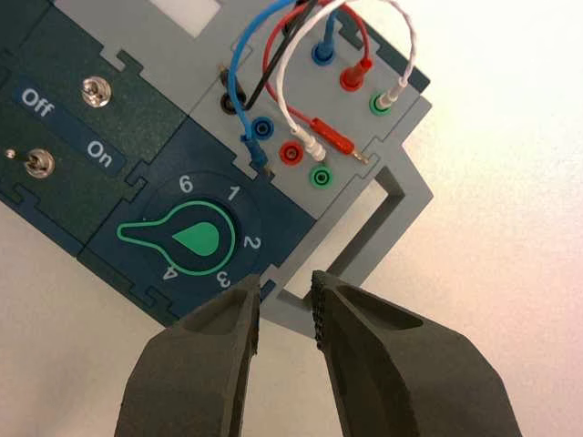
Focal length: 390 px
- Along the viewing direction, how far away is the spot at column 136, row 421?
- 0.067 m
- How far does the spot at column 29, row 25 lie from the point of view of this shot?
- 0.211 m
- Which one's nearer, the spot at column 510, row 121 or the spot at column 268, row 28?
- the spot at column 268, row 28
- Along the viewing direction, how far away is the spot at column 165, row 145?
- 0.225 m
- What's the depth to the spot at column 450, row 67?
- 0.329 m
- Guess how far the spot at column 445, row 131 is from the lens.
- 0.333 m
